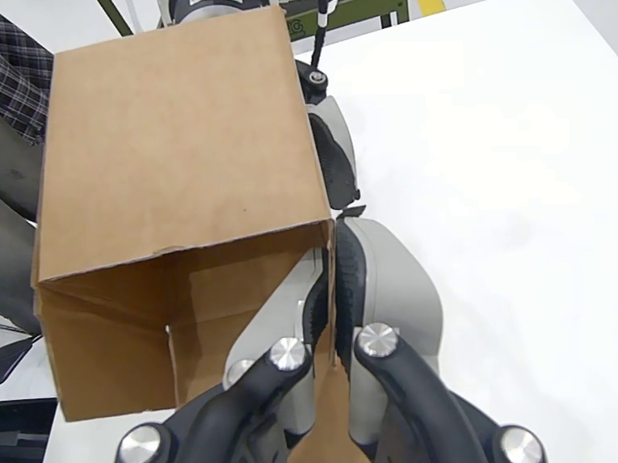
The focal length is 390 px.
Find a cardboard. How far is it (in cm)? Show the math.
Pixel: (183, 189)
Opposite edges: (36, 248), (323, 182)
Span in pixels = √((323 - 36)² + (248 - 182)²) = 294 px
Actual span ≈ 8.3 cm
Distance = focal length × actual span / span in pixels = 390 × 8.3 / 294 = 11.0 cm
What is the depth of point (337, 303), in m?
0.11
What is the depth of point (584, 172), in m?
0.34
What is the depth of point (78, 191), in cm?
11.0
